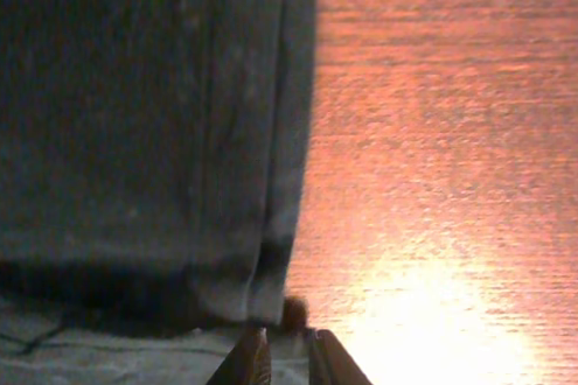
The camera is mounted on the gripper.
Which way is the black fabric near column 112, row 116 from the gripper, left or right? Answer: left
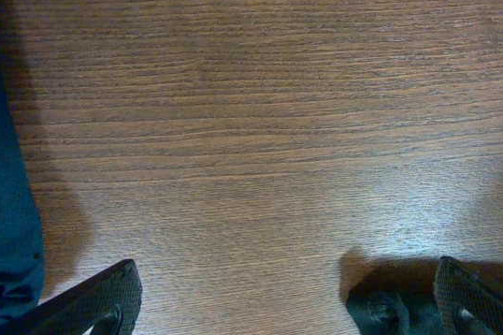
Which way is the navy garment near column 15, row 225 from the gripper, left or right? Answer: left
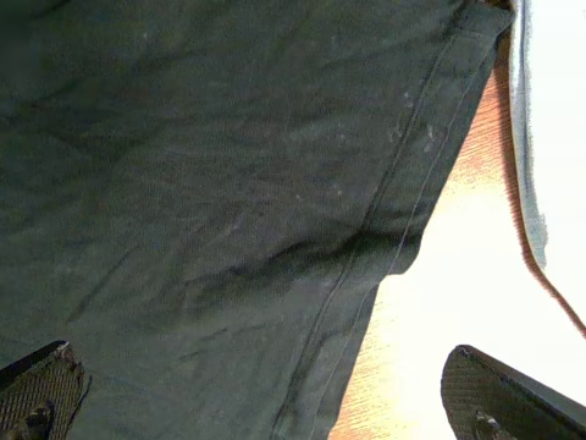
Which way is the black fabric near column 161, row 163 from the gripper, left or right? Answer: left
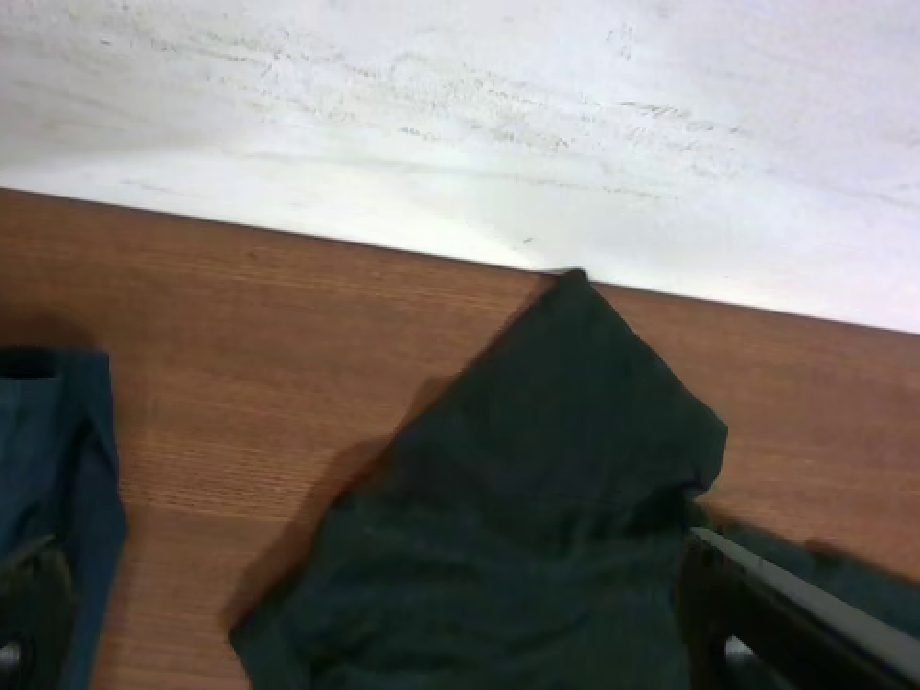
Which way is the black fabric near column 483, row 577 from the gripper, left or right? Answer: right
